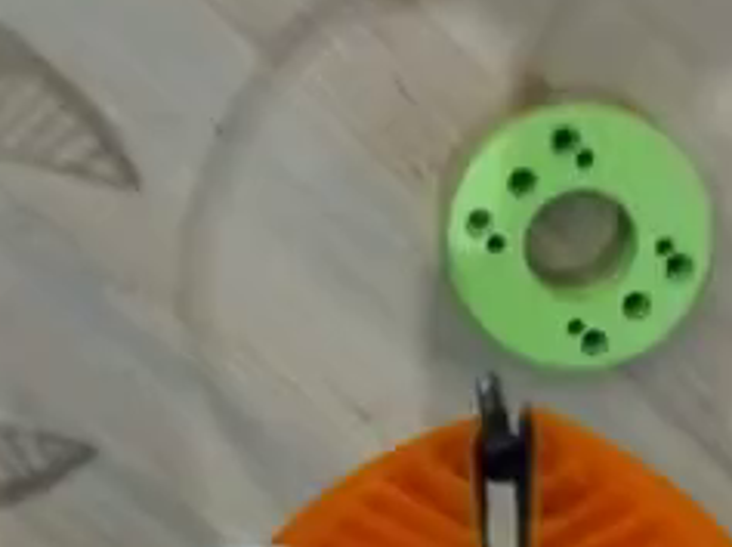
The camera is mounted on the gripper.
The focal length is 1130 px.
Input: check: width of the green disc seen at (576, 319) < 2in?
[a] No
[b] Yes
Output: [a]
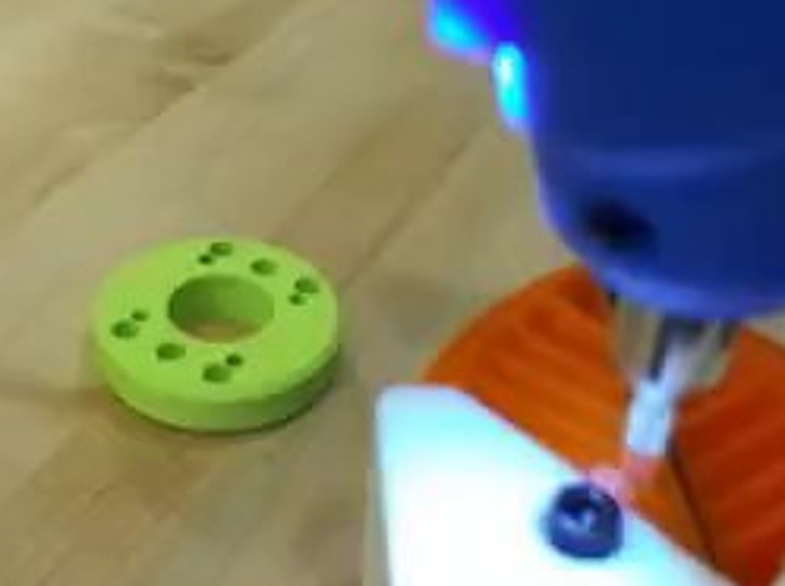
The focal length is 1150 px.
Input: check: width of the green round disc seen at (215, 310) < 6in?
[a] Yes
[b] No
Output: [a]
